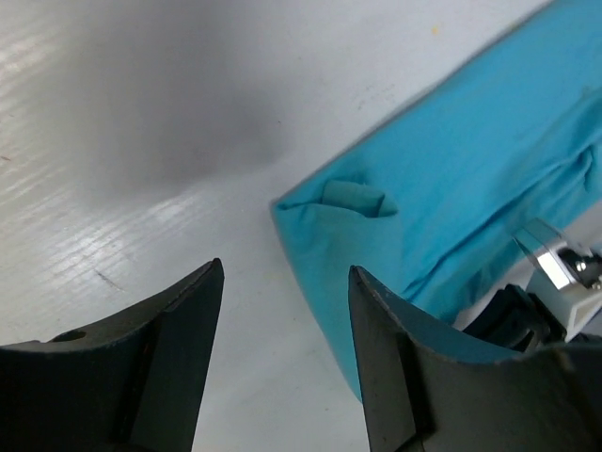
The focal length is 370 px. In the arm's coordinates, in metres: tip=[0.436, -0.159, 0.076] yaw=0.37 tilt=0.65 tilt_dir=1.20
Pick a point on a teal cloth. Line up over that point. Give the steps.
Teal cloth: pixel (423, 206)
Going straight down, the gripper lands at: (237, 218)
Error right in the image ≈ 0.134 m
Error up in the image ≈ -0.014 m, after correcting for the viewing angle (in raw pixels, the point is above the landing spot)
Image right, in the arm's axes = (cos(yaw), sin(yaw)) = (cos(0.37), sin(0.37)) = (0.932, 0.362)
Image up, in the arm's axes = (-sin(yaw), cos(yaw)) = (-0.362, 0.932)
Move = error right × image right + error up × image up = 0.134 × (0.932, 0.362) + (-0.014) × (-0.362, 0.932) = (0.130, 0.035) m
Target = tip + move = (0.436, -0.159) + (0.130, 0.035) = (0.566, -0.124) m
Distance to move = √(0.130² + 0.035²) = 0.135 m
Lined up already (within 0.02 m)? 0.135 ≥ 0.02, so no
